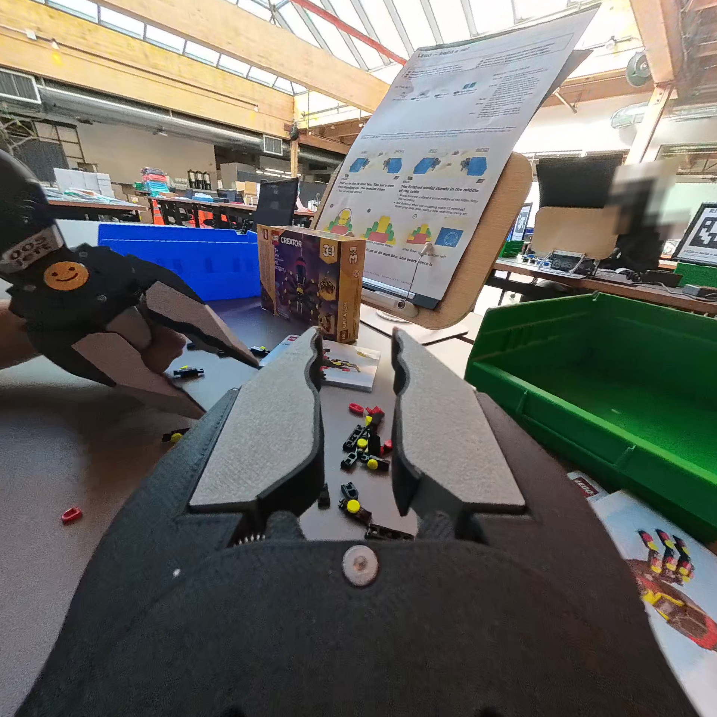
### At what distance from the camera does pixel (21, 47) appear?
I'd estimate 184.1 in.

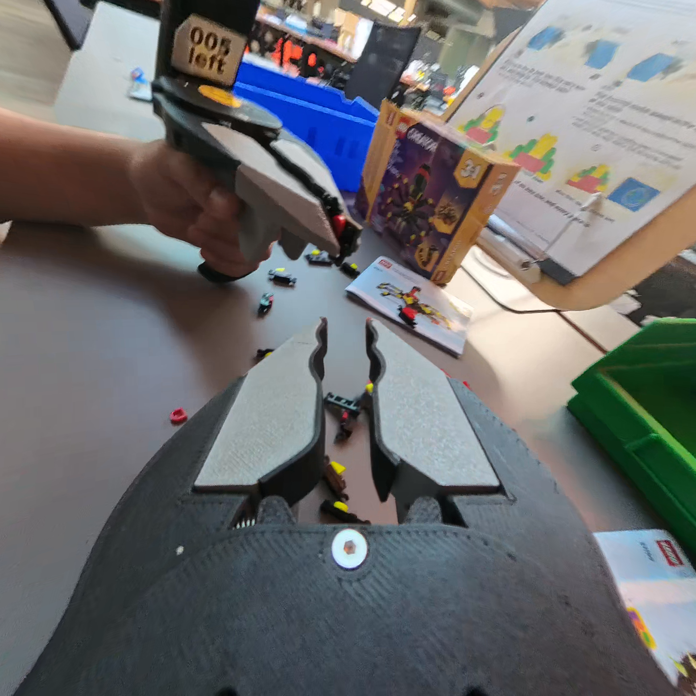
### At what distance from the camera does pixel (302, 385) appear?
I'd estimate 3.6 in.

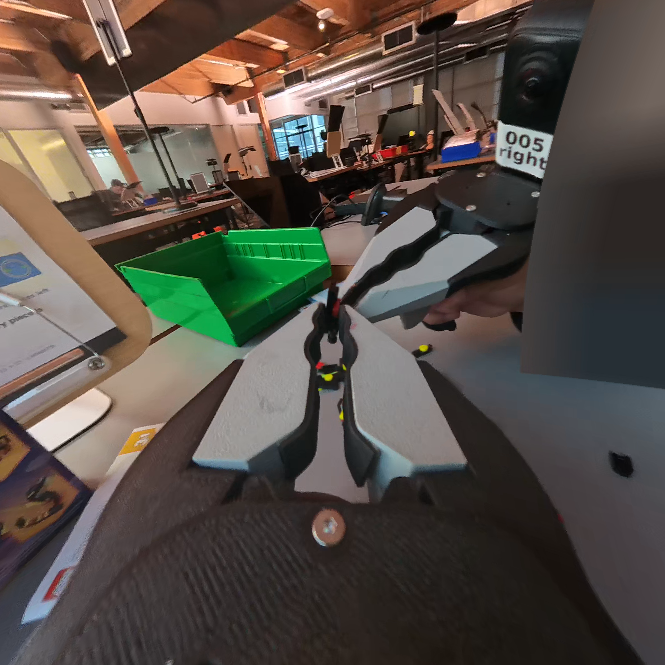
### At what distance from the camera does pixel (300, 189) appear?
I'd estimate 36.8 in.

